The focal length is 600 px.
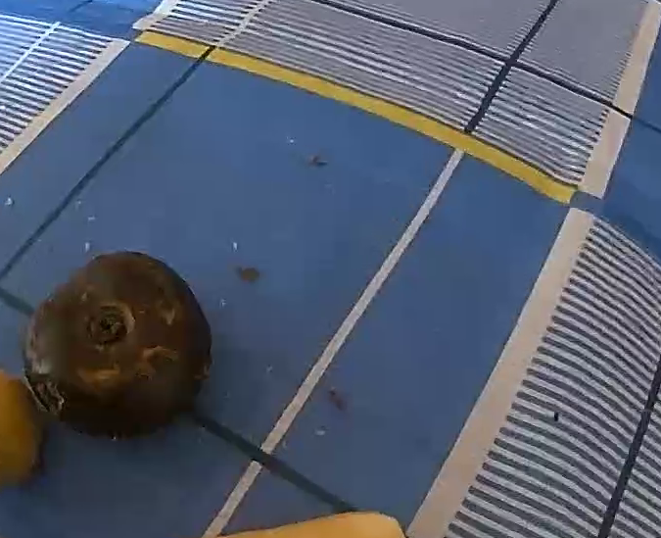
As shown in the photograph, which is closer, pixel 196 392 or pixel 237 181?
pixel 196 392

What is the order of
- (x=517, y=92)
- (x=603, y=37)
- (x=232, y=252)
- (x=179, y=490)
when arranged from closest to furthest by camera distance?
(x=179, y=490) → (x=232, y=252) → (x=517, y=92) → (x=603, y=37)

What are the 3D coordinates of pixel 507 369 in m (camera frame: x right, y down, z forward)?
(0.042, 0.023, 0.137)

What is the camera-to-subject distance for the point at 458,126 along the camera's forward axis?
7.08 inches

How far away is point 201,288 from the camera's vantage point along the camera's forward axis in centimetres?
15.1

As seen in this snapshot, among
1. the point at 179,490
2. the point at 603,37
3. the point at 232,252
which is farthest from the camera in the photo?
the point at 603,37

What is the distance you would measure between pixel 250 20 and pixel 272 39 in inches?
0.66

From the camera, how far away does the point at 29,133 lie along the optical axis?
0.188 m

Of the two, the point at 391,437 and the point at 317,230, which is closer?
the point at 391,437

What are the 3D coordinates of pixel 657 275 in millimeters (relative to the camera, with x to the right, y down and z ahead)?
(91, -2, 151)

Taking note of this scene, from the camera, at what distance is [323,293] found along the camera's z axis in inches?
5.86

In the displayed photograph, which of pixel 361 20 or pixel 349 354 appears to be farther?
pixel 361 20

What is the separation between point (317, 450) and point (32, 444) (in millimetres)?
64

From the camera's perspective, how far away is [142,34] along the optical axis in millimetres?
214

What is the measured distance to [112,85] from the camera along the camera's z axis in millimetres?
198

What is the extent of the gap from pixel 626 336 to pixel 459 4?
14.6 cm

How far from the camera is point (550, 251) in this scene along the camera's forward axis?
0.155 meters

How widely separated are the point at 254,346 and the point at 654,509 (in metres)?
0.103

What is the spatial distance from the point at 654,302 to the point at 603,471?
5.2cm

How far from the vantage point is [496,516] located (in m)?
0.117

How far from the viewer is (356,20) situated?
0.698 ft

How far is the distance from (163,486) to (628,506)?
0.106 metres

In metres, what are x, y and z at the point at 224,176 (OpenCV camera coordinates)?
(-0.030, -0.027, 0.171)
